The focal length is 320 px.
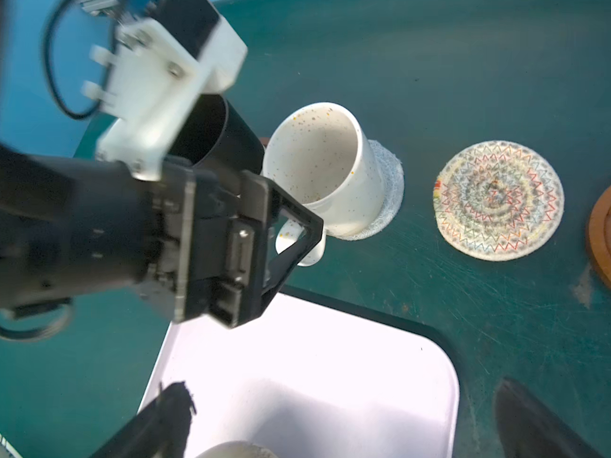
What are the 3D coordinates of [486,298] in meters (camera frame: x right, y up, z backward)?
(0.153, -0.054, -0.254)

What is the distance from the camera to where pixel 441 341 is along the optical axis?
26.1 centimetres

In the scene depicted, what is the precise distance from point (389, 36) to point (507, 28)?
0.134 metres

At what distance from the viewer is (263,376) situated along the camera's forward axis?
0.323m

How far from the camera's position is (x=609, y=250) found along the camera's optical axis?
8.58 inches

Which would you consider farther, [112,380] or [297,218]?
[112,380]

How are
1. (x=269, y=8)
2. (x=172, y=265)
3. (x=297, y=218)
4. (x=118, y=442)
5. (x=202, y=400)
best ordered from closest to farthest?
1. (x=118, y=442)
2. (x=172, y=265)
3. (x=297, y=218)
4. (x=202, y=400)
5. (x=269, y=8)

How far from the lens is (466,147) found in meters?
0.300

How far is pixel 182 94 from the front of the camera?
0.527 feet

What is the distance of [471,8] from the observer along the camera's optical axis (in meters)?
0.345

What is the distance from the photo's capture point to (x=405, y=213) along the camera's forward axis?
30.9 centimetres

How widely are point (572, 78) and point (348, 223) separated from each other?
0.812ft

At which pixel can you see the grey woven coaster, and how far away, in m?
[392,186], 0.318 m

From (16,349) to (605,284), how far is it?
0.733m

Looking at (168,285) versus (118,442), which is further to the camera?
(168,285)

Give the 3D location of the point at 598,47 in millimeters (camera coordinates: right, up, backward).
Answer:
(278, 161, -269)

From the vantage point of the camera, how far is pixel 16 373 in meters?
0.505

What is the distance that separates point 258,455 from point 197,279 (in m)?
0.172
